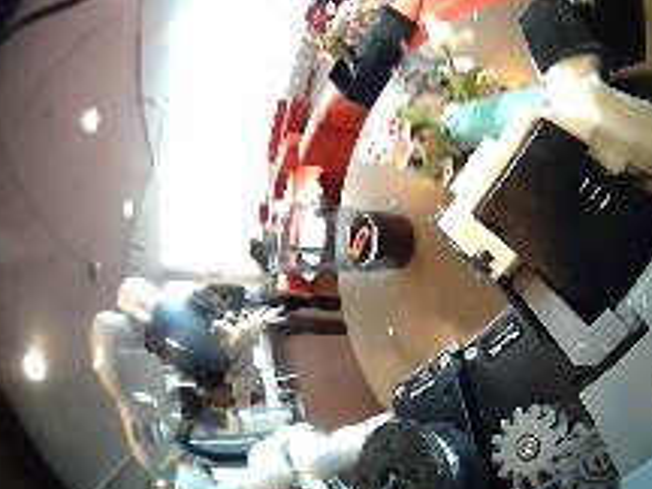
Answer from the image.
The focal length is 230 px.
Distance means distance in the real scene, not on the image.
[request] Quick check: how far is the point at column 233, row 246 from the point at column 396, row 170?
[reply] 5.00m
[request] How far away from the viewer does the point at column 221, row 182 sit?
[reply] 4.41m
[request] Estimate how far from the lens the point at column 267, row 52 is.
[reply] 3.58m
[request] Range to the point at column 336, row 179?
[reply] 2.04m
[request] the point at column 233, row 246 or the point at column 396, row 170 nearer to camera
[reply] the point at column 396, row 170
